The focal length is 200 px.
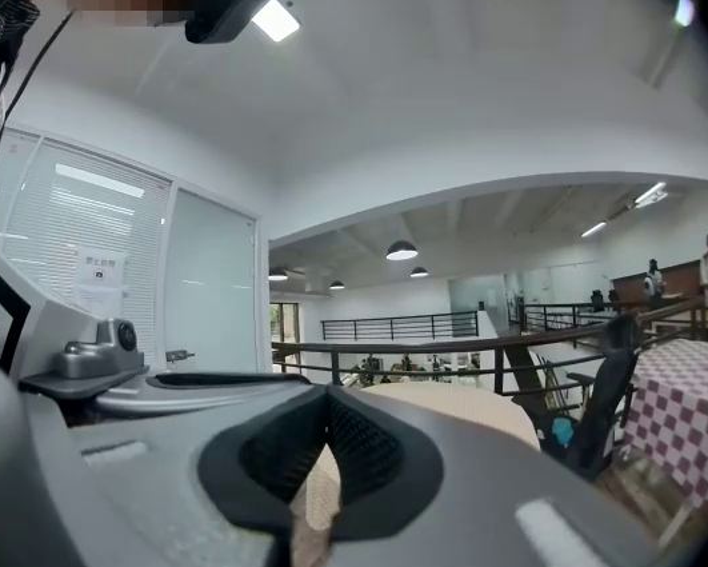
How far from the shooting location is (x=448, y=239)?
7337mm

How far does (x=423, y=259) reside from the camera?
25.018 ft

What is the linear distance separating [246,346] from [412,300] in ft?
23.685

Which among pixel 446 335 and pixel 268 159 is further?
pixel 446 335

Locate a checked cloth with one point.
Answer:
(700,400)

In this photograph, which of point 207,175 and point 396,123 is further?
point 396,123

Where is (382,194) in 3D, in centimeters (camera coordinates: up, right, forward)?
(85.0, 27.9, 183.2)

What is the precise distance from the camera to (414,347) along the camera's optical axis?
1598 millimetres

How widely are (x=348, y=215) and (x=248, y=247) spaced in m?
1.157

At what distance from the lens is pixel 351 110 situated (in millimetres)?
2170

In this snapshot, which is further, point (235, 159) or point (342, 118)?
point (342, 118)

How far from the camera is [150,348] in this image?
0.976 meters

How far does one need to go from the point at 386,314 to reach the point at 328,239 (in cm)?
406.8

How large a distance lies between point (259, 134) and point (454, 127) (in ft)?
8.001

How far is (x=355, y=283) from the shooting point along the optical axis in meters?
8.407

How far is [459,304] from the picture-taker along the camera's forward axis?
25.736ft

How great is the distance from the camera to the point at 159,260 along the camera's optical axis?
3.660ft

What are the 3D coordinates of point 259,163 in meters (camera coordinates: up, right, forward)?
(1.596, -1.204, 2.220)
